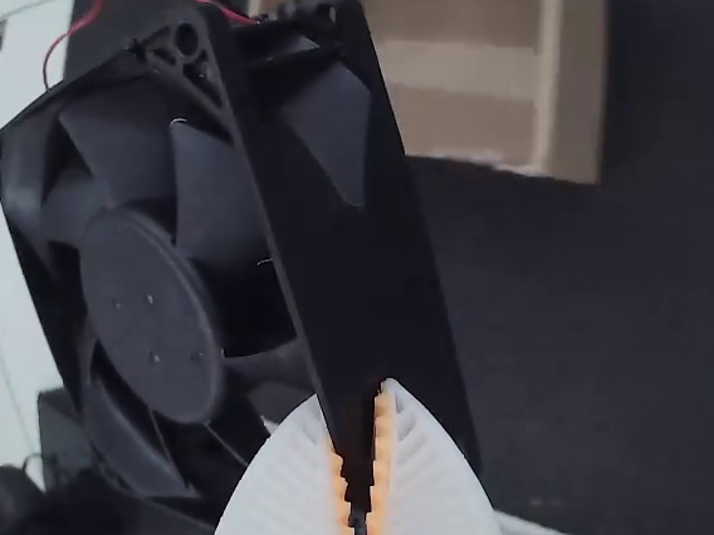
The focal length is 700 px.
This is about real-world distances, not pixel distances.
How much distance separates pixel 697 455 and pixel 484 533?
0.273m

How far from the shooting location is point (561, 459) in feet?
1.198

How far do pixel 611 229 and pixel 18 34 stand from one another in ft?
2.375

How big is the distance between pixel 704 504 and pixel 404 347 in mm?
266

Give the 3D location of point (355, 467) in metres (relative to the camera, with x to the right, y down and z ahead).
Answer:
(0.000, 0.040, 0.134)

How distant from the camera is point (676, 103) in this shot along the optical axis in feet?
1.039

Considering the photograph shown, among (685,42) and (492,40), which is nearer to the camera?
(685,42)

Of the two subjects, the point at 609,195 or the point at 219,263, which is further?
the point at 609,195

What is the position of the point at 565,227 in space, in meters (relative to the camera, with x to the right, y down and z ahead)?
(0.112, -0.022, 0.359)

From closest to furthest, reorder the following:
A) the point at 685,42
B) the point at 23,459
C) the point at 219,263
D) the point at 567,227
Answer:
the point at 219,263, the point at 685,42, the point at 567,227, the point at 23,459

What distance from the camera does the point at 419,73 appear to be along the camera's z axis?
0.396 meters

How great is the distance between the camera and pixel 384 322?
0.488 feet

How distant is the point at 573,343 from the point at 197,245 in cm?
27.0

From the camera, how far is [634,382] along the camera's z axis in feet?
1.114

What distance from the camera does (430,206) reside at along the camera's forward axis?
406 mm

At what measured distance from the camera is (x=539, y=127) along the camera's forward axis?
0.891 ft

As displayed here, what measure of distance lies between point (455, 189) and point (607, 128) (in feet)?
0.324

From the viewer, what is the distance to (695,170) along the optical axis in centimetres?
31.4

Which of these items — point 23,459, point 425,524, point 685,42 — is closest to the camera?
point 425,524

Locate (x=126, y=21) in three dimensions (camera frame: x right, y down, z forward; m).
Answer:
(-0.214, -0.232, 0.575)

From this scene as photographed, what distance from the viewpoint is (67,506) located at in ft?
1.831

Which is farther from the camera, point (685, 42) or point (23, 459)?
point (23, 459)

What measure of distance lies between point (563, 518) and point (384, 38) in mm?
309
